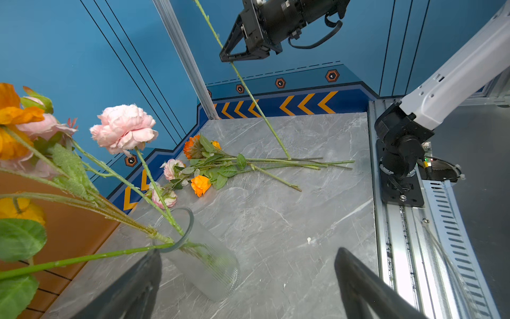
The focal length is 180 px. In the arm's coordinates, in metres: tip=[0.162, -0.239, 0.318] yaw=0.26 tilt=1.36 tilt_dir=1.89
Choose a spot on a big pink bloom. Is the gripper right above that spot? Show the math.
Big pink bloom: at (124, 131)
Where the gripper would land: below the picture
Offset right in the picture ≈ -0.165 m
Offset up in the picture ≈ 0.169 m
Picture right, in the arm's axes = (cos(yaw), sin(yaw)) = (cos(0.26), sin(0.26)) = (0.966, 0.257)
Picture up, in the arm's axes = (-sin(yaw), cos(yaw)) = (-0.257, 0.966)
Move = offset right * picture right + offset up * picture up = -0.165 * (0.966, 0.257) + 0.169 * (-0.257, 0.966) = (-0.203, 0.121) m
Target = tip + move = (0.162, -0.239) + (-0.203, 0.121) = (-0.041, -0.118) m
Distance to move = sqrt((-0.203)^2 + 0.121^2) = 0.236 m
Lined up (within 0.02 m)? 0.236 >= 0.02, so no
